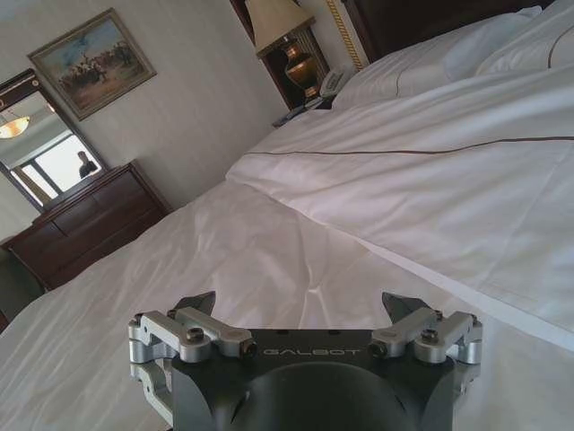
I'd like to know which is nearer the camera: point <125, 367> or point <114, 191>. Tell me briefly. It's point <125, 367>.
I'd like to know which is nearer the camera: point <15, 181> or point <546, 250>. Tell me briefly. It's point <546, 250>.
I'd like to know which is nearer the camera: point <507, 269> or point <205, 189>. Tell me briefly. It's point <507, 269>.
Point <89, 178> is how far from the camera? Tell me briefly. Approximately 3.12 m.
Give an estimate of the distance between point <205, 189> and point <546, 250>. Tell me briefly. Around 3.34 m, point to point.
Please estimate how far point <507, 269> lies from point <114, 191>. Tell me briefly. Approximately 2.95 m.
